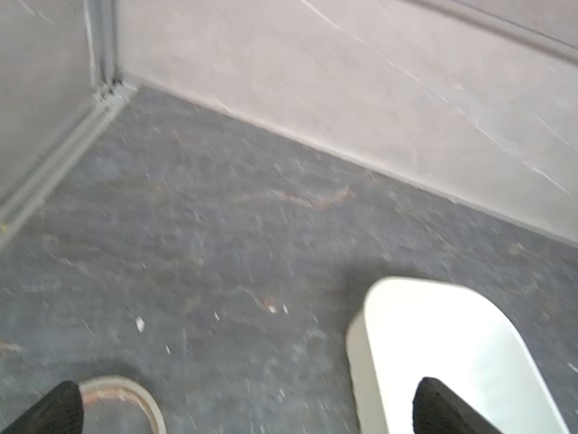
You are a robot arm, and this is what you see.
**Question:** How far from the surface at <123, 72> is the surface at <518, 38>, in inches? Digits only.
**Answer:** 21.1

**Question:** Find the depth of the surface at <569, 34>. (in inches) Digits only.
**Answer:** 17.0

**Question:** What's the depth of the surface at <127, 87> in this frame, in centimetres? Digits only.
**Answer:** 50.5

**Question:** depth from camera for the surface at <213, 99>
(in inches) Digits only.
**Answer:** 20.5

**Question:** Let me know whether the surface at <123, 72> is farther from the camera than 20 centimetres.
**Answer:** Yep

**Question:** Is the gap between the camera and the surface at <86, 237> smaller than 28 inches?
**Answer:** Yep

